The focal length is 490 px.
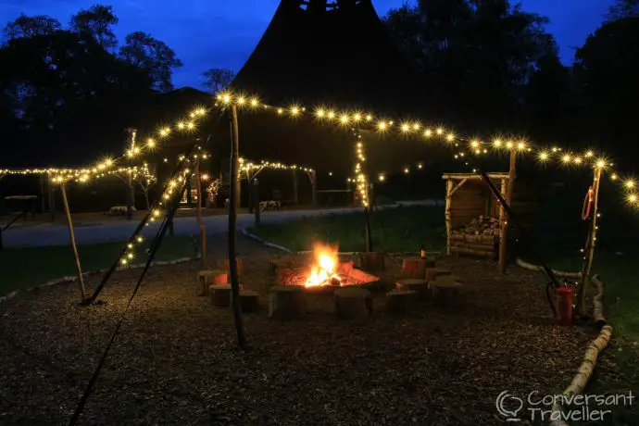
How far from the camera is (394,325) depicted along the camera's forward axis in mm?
6027

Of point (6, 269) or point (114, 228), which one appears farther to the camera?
point (114, 228)

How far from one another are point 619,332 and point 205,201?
2284 cm

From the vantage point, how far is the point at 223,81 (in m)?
40.7

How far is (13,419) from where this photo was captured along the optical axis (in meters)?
3.78

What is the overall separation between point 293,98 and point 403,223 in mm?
11187

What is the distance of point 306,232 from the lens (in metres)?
14.7

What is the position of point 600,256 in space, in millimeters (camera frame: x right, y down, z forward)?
(5869, 918, 10266)

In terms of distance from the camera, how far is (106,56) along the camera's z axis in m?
29.2

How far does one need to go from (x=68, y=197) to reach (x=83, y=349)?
22.3 metres

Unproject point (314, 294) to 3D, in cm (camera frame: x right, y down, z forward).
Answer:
(-8, 119, 725)

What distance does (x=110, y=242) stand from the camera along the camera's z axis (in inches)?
526

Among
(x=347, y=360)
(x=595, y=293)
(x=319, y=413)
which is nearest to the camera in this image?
(x=319, y=413)

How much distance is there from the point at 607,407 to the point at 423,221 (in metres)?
12.0

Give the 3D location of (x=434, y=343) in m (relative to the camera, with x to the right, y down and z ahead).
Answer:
(1.26, 1.42, 5.37)

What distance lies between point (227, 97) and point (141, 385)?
9.82ft

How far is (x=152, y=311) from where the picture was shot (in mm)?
6785

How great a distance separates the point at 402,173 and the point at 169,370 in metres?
28.7

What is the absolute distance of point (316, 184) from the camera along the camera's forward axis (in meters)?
27.4

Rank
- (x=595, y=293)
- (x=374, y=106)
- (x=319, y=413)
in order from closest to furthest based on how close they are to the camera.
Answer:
(x=319, y=413) → (x=595, y=293) → (x=374, y=106)

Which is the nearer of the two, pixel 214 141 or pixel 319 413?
pixel 319 413

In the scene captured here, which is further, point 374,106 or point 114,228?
point 374,106

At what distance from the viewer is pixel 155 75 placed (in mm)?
34250
